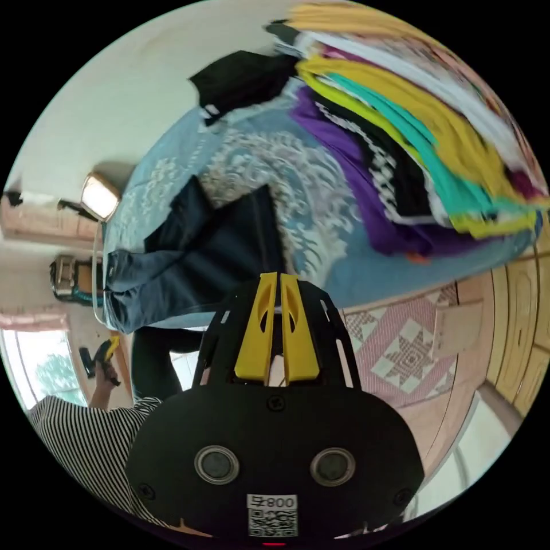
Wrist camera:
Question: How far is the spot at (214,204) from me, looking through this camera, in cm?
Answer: 31.4 cm.

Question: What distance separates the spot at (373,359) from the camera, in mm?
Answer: 632 mm, roughly.

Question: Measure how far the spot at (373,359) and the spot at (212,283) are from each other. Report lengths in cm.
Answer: That's roughly 76.8 cm.

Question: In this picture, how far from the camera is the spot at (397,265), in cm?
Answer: 18.7 cm.

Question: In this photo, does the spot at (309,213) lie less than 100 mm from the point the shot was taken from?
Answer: no

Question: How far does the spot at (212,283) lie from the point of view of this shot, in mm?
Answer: Somewhere near 293 mm.

